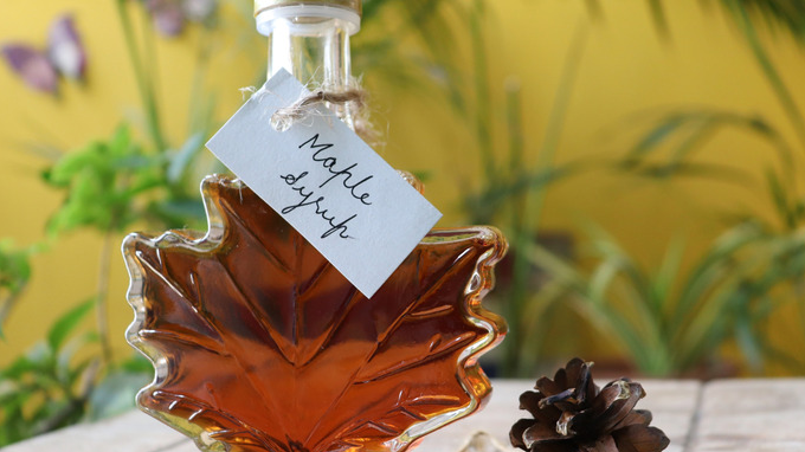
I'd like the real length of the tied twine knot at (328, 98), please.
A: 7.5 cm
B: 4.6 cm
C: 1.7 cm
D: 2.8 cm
D
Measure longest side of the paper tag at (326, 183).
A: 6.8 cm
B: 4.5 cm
A
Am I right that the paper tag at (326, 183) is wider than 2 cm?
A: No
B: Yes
B
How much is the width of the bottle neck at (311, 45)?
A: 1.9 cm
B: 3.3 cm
B
